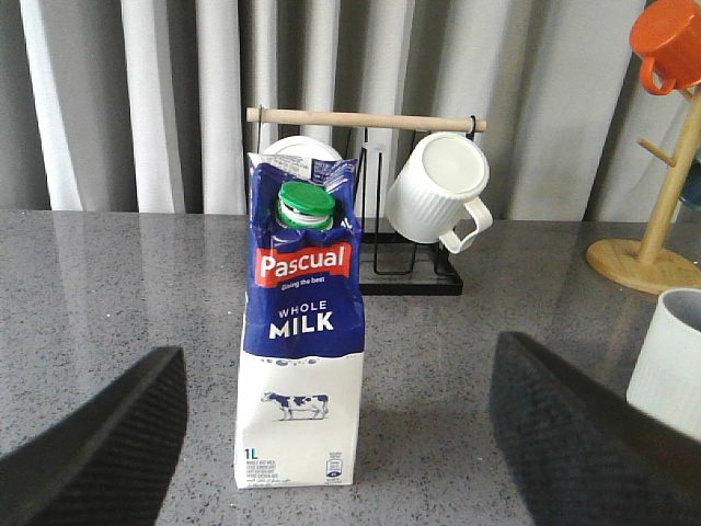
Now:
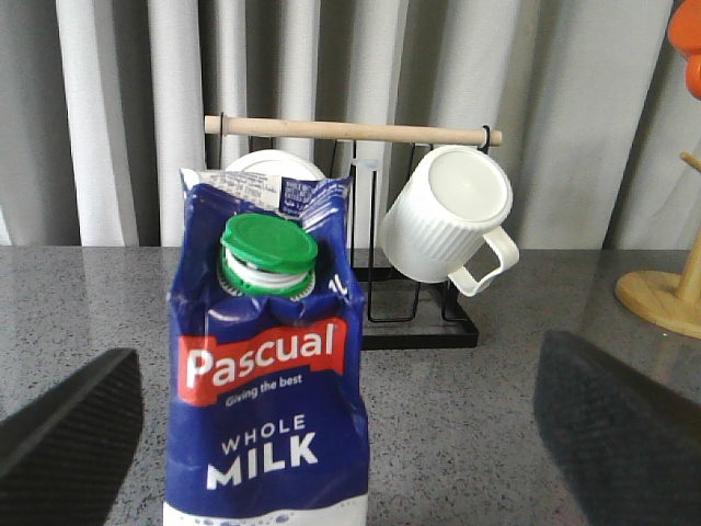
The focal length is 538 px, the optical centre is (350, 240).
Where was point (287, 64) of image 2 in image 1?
[311, 62]
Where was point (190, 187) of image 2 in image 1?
[256, 165]
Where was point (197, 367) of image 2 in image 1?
[267, 265]
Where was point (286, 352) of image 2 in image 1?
[315, 262]
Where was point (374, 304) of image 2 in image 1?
[380, 261]
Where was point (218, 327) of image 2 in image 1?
[277, 244]
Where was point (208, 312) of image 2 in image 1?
[272, 236]
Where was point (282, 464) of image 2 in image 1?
[312, 328]
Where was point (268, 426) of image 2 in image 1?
[305, 305]
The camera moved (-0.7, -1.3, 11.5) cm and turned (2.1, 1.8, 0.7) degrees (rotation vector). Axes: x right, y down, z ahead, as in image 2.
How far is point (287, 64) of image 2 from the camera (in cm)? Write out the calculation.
Match in image 1: (311, 62)
Lens distortion: small
Without the rotation = (311, 62) rotated by (-2.1, -1.8, -0.7) degrees = (292, 84)
Shift in y = 84 - 64 = 20 px
Pixels from centre = 84 - 240 = -156 px
Depth = (focal length · move down - pixels from centre · move ahead) / shift = (538 · (-1.3) - (-156) · 11.5) / 20 = (-699.4 - (-1794)) / 20 = 1094.6 / 20 = 54.7 cm
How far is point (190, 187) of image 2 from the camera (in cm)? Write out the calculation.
Match in image 1: (256, 165)
Lens distortion: small
Without the rotation = (256, 165) rotated by (-2.1, -1.8, -0.7) degrees = (238, 186)
Shift in x = 238 - 190 = 48 px
Pixels from centre = 238 - 350 = -112 px
Depth = (focal length · move right - pixels from centre · move ahead) / shift = (538 · (-0.7) - (-112) · 11.5) / 48 = (-376.6 - (-1288)) / 48 = 911.4 / 48 = 19.0 cm
